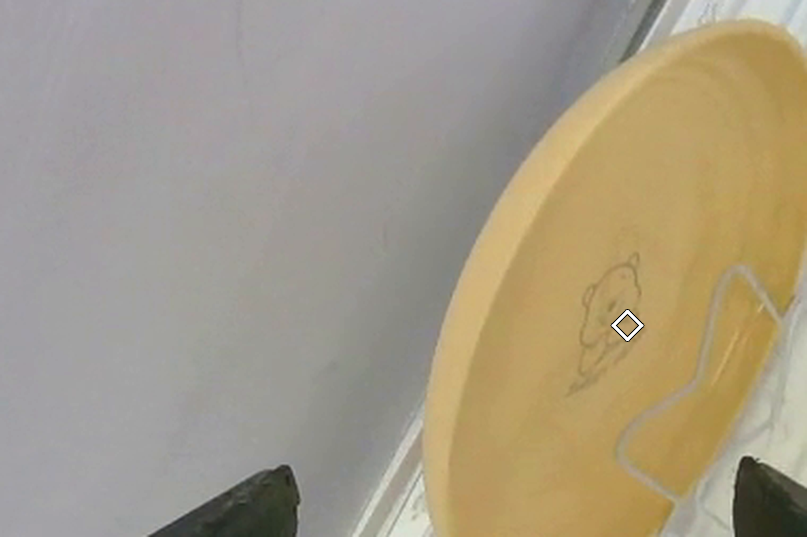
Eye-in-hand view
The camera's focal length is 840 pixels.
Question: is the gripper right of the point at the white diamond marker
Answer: nope

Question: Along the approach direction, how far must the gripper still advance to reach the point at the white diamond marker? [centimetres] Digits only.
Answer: 11.7

